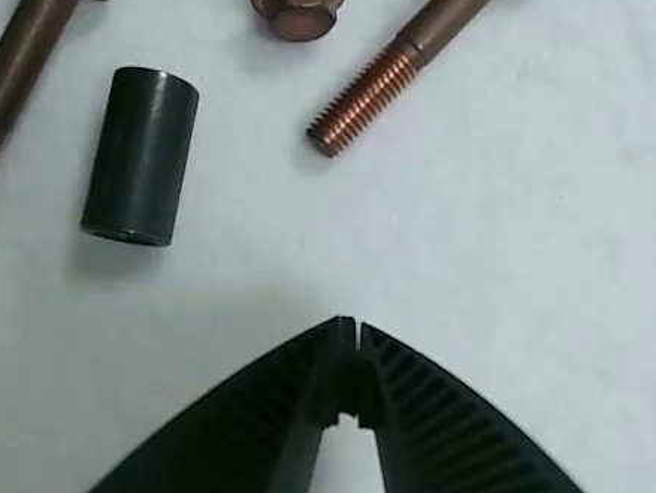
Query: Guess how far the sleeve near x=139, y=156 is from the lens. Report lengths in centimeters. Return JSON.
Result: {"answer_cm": 13.6}
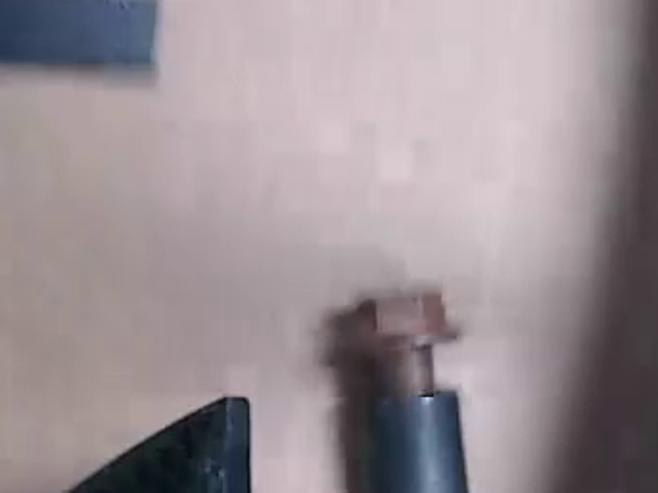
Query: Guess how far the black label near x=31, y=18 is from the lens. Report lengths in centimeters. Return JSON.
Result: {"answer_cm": 17.3}
